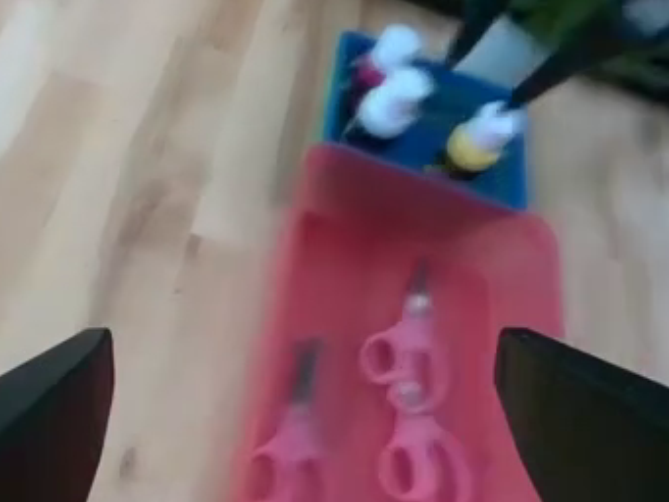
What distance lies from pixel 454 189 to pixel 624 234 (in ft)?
0.748

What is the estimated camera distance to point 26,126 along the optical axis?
1.337ft

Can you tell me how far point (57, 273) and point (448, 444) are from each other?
26.6 cm

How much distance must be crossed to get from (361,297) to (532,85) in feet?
0.596

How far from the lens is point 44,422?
0.245ft

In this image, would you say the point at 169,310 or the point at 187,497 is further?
the point at 169,310

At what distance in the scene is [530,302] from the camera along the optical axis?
1.507 feet

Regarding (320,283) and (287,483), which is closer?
(287,483)

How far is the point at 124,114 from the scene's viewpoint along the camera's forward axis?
0.443m

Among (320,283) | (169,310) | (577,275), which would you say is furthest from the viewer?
(577,275)

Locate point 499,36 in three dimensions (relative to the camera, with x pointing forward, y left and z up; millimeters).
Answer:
(518, -128, 170)

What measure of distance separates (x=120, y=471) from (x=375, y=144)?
0.266 meters

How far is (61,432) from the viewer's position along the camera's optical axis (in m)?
0.080

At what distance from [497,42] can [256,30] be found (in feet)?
0.643

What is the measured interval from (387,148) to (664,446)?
0.393m

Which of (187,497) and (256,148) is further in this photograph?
(256,148)

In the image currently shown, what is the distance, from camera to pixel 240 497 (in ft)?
1.155

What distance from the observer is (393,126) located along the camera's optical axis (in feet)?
1.382

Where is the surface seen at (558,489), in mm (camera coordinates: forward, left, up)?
(95, -31, -34)

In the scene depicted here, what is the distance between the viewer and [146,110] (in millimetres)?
452

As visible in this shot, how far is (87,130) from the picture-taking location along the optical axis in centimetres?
42.5

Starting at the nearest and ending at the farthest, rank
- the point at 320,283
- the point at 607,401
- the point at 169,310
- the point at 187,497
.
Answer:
the point at 607,401
the point at 187,497
the point at 169,310
the point at 320,283

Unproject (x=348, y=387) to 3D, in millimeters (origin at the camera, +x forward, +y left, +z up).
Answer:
(414, -8, -87)
